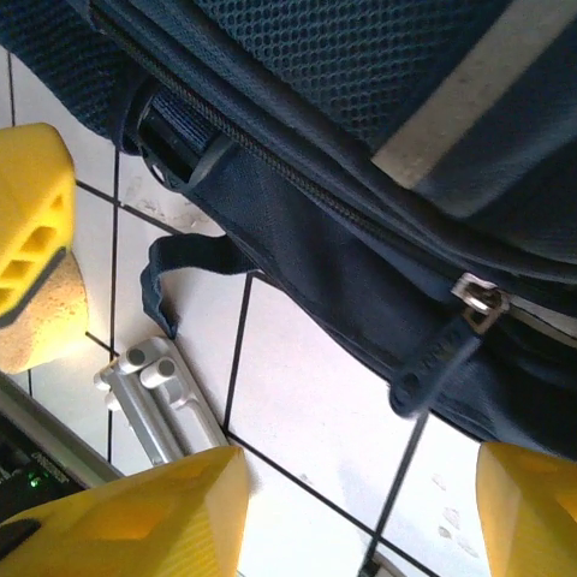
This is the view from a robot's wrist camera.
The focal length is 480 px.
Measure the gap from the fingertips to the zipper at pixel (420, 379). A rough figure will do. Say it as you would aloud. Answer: three centimetres
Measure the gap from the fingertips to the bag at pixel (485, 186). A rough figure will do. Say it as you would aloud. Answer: six centimetres
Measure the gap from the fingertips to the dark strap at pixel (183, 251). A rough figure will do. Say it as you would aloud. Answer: fifteen centimetres
